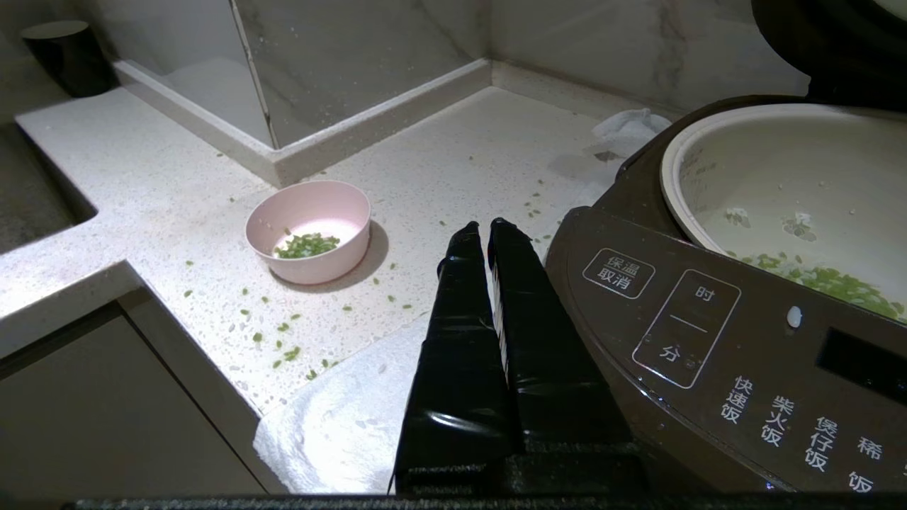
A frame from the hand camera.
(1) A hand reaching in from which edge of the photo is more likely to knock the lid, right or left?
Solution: Right
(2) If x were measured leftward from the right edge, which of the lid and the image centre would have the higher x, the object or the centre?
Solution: The centre
